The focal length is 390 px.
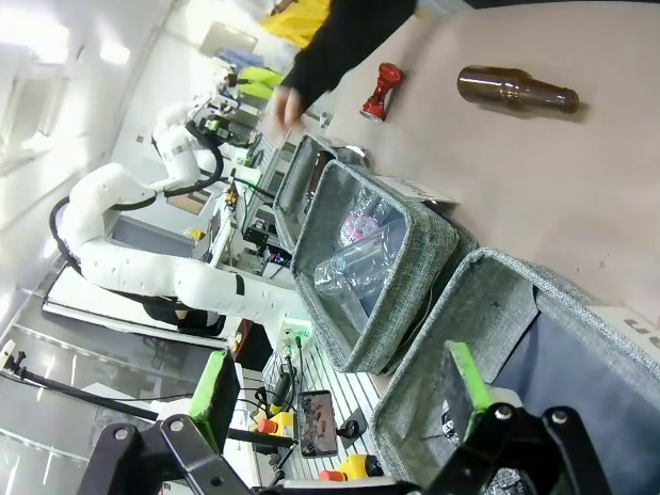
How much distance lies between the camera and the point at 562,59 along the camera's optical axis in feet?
1.23

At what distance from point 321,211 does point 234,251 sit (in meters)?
2.08

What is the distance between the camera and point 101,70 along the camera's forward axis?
309.0 cm

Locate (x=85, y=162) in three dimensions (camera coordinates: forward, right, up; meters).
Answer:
(3.654, -2.716, 0.957)

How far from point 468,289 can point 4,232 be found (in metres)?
3.54

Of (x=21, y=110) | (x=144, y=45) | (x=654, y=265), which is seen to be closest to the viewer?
(x=654, y=265)

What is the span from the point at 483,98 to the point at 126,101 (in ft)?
15.47

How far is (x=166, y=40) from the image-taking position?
12.747 feet

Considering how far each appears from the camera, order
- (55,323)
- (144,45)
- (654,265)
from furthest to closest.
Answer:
(144,45), (55,323), (654,265)

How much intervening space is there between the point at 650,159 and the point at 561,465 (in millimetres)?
320

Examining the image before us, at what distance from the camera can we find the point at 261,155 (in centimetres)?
255.7

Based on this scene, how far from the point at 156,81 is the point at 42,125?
6.199ft

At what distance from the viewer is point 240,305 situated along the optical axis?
0.98 metres

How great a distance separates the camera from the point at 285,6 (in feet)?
6.96

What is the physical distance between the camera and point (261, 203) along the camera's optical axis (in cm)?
236.1

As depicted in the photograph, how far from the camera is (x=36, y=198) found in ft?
9.36

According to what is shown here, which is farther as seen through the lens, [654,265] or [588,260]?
[588,260]

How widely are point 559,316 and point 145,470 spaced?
0.33 metres

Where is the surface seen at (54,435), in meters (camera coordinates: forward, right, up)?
(2.193, -2.127, -1.440)

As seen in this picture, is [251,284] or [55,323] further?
[55,323]

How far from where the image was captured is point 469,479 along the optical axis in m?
0.07

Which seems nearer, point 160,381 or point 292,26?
point 292,26

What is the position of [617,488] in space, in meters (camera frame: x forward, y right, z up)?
(0.187, 0.213, -0.176)
